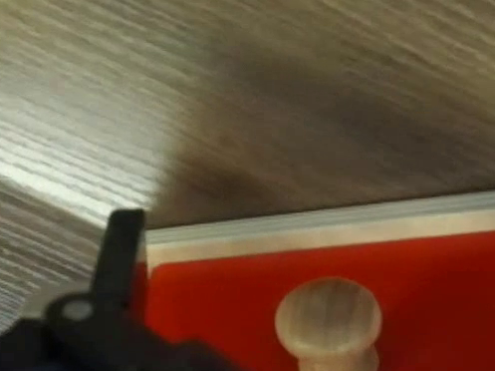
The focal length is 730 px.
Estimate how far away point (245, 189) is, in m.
0.221
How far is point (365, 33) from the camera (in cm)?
18.9
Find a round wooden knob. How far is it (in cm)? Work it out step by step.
Pixel: (329, 316)
Endpoints: (281, 344), (381, 328)
Size in pixels = √((381 − 281)² + (344 − 328)²) = 101 px
Physical size ≈ 2.1 cm
Distance from the camera = focal length × physical size / size in pixels = 730 × 2.1 / 101 = 15.2 cm
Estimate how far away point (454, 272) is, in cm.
18.4
